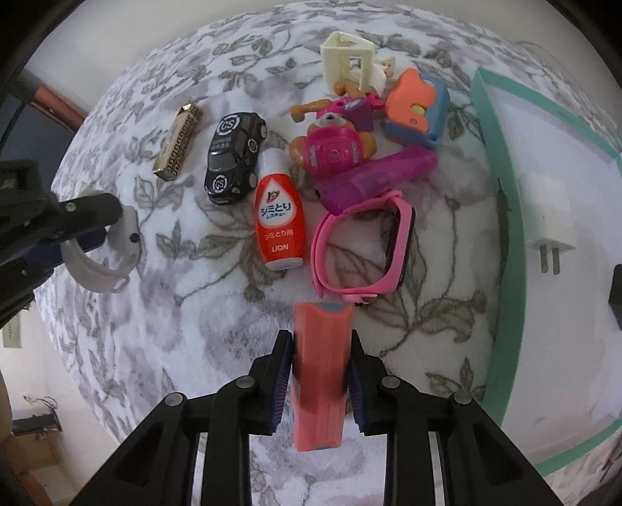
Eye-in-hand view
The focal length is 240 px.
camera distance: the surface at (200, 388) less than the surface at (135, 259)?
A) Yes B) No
B) No
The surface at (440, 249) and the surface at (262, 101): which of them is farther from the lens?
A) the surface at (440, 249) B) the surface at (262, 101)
B) the surface at (262, 101)
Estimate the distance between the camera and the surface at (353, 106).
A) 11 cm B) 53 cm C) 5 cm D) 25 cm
A) 11 cm
